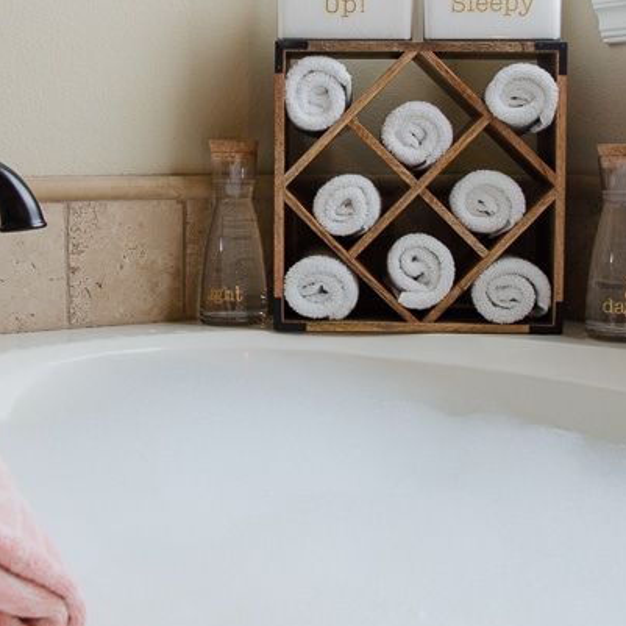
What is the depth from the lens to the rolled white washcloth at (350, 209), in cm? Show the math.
Opposite edges: (312, 206), (381, 206)
Physical span across the view ≈ 9.9 cm
Apparent span = 381 - 312 = 69 px
Focal length ≈ 1120 px
Depth = focal length * physical span / apparent span = 1120 * 9.9 / 69 = 160.7 cm
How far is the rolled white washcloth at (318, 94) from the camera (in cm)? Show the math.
Opposite edges: (318, 56), (318, 133)
Physical span across the view ≈ 11.1 cm
Apparent span = 133 - 56 = 77 px
Depth = focal length * physical span / apparent span = 1120 * 11.1 / 77 = 161.5 cm
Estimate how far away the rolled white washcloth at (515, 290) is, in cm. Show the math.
Opposite edges: (470, 290), (551, 290)
Physical span across the view ≈ 11.6 cm
Apparent span = 551 - 470 = 81 px
Depth = focal length * physical span / apparent span = 1120 * 11.6 / 81 = 160.4 cm
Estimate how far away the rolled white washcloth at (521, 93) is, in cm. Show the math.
Opposite edges: (483, 97), (559, 97)
Physical span across the view ≈ 10.7 cm
Apparent span = 559 - 483 = 76 px
Depth = focal length * physical span / apparent span = 1120 * 10.7 / 76 = 157.7 cm
